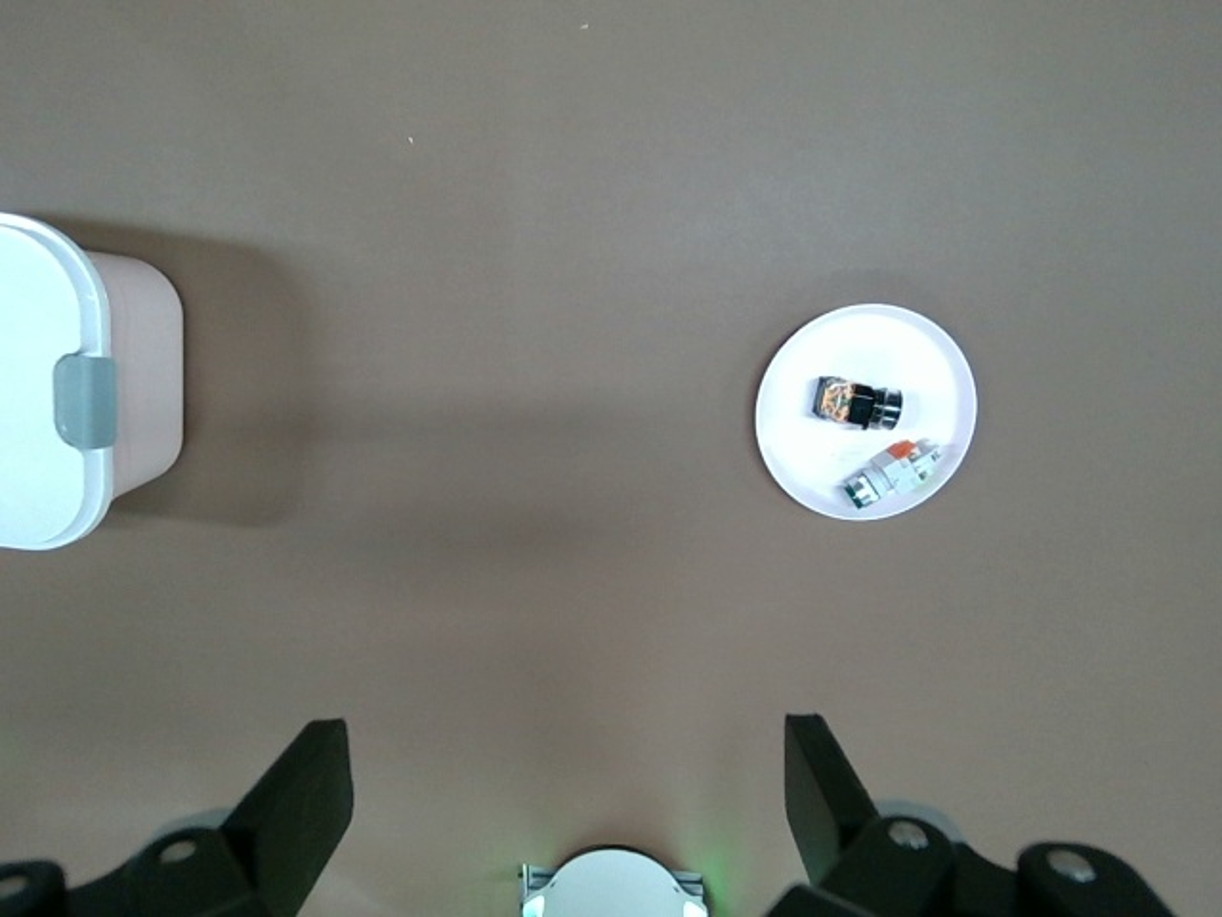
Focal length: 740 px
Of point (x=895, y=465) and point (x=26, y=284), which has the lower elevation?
point (x=895, y=465)
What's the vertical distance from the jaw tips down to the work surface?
approximately 497 millimeters
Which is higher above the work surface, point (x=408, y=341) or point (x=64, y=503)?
point (x=64, y=503)
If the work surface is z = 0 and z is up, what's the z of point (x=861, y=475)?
approximately 16 millimeters
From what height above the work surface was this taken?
approximately 643 millimeters
